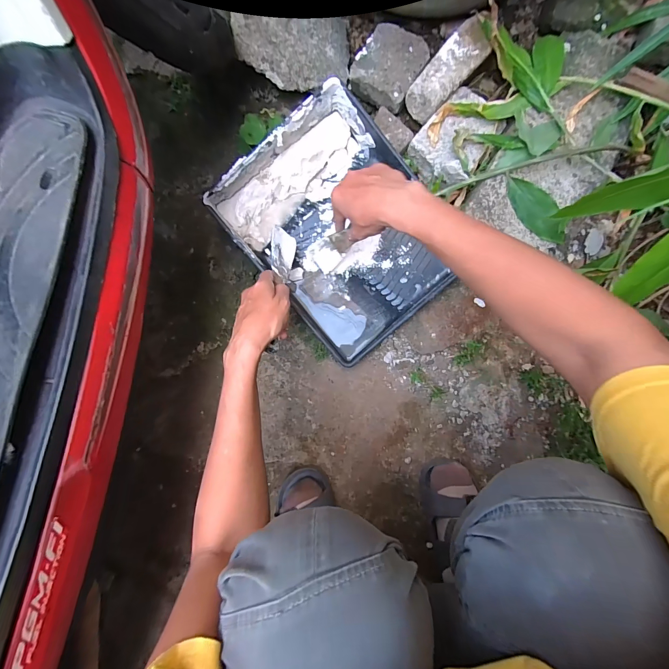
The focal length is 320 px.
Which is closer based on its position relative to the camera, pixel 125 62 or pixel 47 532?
pixel 47 532

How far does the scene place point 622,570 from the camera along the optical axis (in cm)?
17.4

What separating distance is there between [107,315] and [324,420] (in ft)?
1.239

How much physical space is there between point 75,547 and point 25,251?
0.797 feet

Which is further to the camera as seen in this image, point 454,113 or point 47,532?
point 454,113

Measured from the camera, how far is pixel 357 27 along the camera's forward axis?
601 mm

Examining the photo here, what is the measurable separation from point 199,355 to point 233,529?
0.323m

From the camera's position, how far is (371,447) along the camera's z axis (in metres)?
0.555

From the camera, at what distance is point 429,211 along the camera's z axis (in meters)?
0.289

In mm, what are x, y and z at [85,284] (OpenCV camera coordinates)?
(-198, -40, 252)

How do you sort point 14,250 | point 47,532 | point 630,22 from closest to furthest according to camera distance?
point 47,532 < point 14,250 < point 630,22

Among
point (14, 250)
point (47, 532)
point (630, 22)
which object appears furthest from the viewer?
point (630, 22)

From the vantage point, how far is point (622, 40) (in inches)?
19.69

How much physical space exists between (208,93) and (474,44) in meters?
0.454

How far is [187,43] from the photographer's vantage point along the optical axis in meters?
0.376

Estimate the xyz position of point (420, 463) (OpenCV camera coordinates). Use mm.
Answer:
(151, 226, 556)

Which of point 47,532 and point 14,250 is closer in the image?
point 47,532

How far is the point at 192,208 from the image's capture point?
0.567 meters

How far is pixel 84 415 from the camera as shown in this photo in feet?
0.817

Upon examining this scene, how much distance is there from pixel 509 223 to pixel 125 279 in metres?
0.506

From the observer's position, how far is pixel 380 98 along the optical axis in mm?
556

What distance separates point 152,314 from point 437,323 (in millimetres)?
480

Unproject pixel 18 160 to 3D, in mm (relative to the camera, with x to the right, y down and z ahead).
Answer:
(-270, -148, 271)
